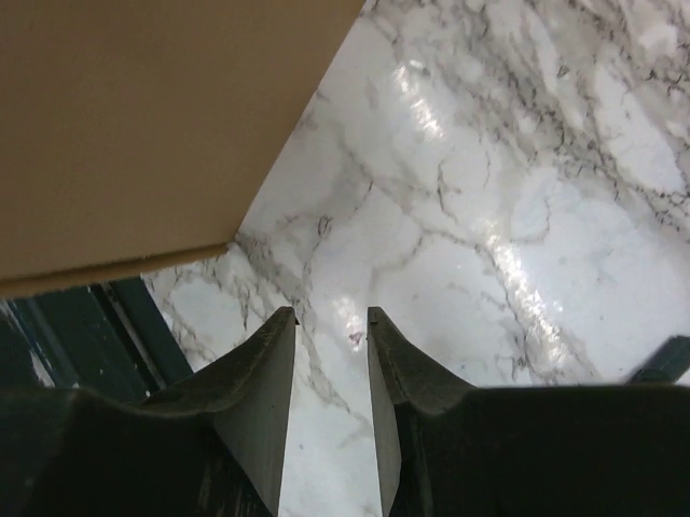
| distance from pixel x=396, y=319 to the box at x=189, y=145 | 15 centimetres |
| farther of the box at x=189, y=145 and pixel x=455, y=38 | pixel x=455, y=38 |
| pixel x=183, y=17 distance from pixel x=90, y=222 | 7 centimetres |
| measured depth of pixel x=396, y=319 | 25 centimetres |
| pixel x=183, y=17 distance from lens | 13 centimetres |
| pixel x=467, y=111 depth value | 23 centimetres |
